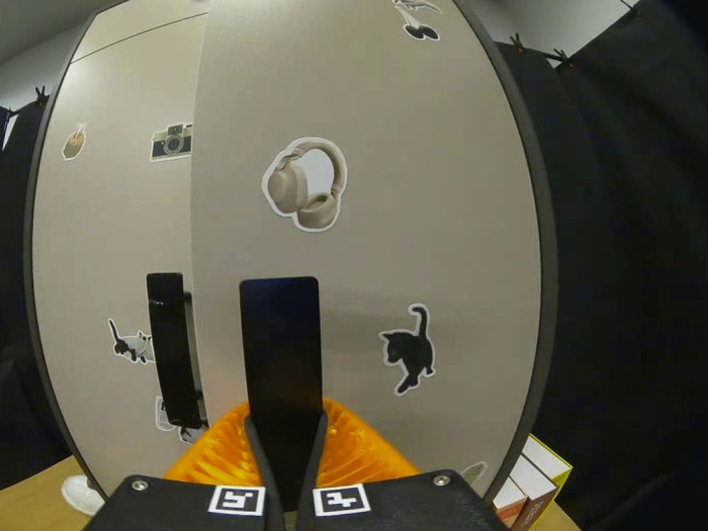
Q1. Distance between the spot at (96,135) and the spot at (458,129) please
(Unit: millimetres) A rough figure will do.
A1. About 355 mm apart.

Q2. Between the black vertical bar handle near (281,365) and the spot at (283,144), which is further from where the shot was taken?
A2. I'd go with the spot at (283,144).

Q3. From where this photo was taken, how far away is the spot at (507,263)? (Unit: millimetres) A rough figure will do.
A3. The camera is 230 mm from the spot at (507,263).

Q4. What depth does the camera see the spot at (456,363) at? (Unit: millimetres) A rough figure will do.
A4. Depth: 227 mm.

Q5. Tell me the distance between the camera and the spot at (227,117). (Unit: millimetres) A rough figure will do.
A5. 198 mm or so.

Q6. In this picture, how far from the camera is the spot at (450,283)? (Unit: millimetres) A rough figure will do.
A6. The camera is 224 mm from the spot at (450,283).

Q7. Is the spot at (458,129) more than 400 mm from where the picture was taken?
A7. no

